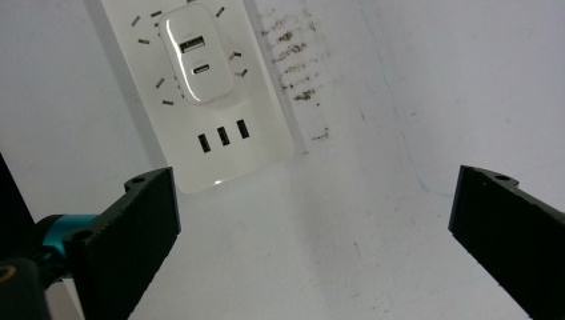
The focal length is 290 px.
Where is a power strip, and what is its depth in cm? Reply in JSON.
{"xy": [224, 136], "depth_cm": 19.3}
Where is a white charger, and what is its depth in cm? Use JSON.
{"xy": [187, 28], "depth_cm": 18.1}
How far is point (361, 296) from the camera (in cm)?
23.9
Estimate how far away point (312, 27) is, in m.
0.214
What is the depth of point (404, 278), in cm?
23.7
